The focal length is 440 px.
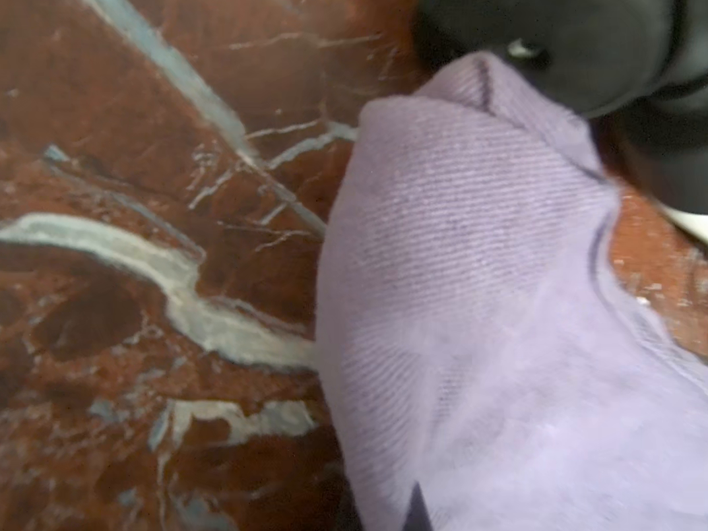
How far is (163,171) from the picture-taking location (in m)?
0.095

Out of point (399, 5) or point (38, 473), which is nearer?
point (38, 473)

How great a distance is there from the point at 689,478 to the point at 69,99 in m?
0.212

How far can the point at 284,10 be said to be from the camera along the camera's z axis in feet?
0.342

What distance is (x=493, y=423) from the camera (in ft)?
0.352

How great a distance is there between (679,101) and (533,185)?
5.8cm

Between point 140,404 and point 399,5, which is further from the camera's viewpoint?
point 399,5

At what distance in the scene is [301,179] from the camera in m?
0.110

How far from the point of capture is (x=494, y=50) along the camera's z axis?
0.336ft

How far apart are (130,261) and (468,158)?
7.0 centimetres

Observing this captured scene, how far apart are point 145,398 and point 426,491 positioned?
6.3 centimetres

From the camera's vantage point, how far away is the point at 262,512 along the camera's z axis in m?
0.110

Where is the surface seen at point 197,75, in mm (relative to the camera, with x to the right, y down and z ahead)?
(-33, -38, 97)

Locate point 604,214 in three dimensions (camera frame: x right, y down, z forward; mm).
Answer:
(57, -11, 97)

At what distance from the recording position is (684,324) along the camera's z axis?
0.211 meters

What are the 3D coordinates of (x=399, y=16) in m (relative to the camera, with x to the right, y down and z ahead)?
(0.013, -0.064, 0.119)

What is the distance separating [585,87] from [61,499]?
0.139m

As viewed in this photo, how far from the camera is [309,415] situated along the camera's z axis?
11.5cm

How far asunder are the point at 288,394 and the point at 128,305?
4.1 centimetres

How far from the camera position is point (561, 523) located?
12.8 centimetres

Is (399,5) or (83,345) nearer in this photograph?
(83,345)
